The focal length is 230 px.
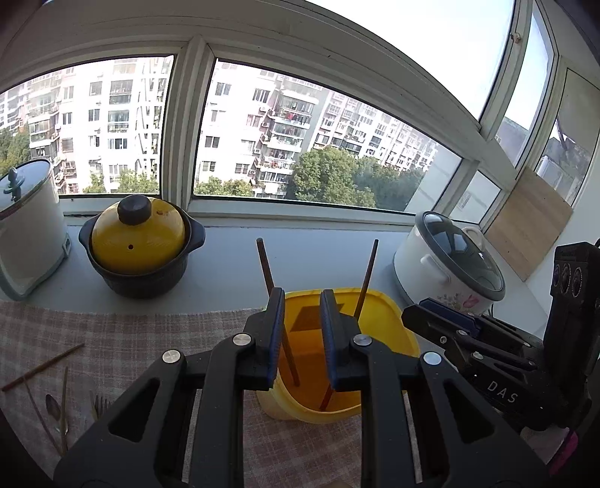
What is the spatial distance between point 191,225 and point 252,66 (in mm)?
286

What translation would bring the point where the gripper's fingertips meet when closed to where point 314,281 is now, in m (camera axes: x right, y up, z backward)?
(0.026, -0.047, -0.288)

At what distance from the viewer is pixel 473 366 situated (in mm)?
81

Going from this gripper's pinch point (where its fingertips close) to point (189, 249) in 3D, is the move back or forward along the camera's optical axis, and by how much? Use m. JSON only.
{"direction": "forward", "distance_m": 0.148}

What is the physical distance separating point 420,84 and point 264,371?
1.774 feet

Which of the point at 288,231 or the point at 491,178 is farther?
the point at 491,178

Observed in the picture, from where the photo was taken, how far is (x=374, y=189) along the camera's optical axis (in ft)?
2.076

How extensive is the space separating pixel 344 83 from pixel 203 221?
38.4 cm

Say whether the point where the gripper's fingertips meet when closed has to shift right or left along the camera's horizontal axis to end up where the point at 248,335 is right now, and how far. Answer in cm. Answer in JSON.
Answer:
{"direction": "left", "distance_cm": 1.9}

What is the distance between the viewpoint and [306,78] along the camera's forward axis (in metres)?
0.348

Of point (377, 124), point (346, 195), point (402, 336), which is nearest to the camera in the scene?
point (402, 336)

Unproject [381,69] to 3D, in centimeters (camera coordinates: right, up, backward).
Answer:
(14.6, 30.6, -32.2)

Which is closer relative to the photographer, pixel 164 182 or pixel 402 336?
pixel 402 336

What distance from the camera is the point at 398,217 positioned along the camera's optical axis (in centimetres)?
72.8

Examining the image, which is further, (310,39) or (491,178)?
(491,178)

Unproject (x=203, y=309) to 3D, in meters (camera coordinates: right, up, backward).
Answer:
(-0.140, -0.103, -0.300)

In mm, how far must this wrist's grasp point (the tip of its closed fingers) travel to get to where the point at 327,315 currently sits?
39

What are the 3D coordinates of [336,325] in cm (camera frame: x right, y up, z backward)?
(1.4, -3.5, -8.6)

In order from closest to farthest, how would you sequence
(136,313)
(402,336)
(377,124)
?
(402,336)
(136,313)
(377,124)

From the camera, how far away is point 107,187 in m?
0.347

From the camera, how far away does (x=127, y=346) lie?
0.679ft

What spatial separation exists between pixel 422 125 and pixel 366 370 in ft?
1.959

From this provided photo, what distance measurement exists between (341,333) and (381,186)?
62.5cm

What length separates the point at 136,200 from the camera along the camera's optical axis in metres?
0.243

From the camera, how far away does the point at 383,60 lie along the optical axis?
0.309 meters

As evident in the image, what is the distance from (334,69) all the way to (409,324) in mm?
379

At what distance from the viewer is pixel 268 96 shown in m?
0.367
